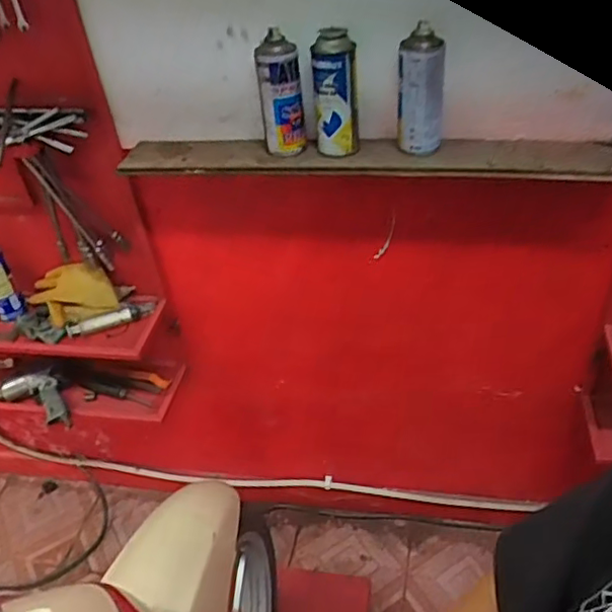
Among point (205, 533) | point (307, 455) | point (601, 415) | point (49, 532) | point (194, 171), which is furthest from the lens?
point (49, 532)

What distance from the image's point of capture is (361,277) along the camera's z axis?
1200 millimetres

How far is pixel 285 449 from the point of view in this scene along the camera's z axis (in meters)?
1.537

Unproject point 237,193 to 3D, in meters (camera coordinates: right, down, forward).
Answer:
(-0.112, -0.186, 1.029)

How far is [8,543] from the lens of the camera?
172.5 cm

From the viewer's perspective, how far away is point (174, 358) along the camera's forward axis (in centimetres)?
140.4

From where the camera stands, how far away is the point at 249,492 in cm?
167.8

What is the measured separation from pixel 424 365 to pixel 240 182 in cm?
59.3

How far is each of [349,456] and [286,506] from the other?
0.270 m

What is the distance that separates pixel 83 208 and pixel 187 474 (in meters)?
0.876

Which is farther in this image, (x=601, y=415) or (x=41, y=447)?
(x=41, y=447)

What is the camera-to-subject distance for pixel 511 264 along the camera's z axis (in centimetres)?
110.9

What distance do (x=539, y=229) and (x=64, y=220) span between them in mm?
833

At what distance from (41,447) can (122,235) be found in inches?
33.92

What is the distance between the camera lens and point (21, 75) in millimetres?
1034

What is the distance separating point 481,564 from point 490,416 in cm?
42.0

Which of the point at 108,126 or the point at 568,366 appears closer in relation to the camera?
the point at 108,126

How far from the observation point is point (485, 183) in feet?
3.080

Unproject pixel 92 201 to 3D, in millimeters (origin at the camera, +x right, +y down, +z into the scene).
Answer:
(-388, -191, 1140)

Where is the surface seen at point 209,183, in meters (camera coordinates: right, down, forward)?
(-0.160, -0.202, 1.034)

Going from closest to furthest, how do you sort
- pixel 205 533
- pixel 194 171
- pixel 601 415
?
pixel 205 533
pixel 194 171
pixel 601 415

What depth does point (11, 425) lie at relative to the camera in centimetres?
173.9

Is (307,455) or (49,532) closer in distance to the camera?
(307,455)
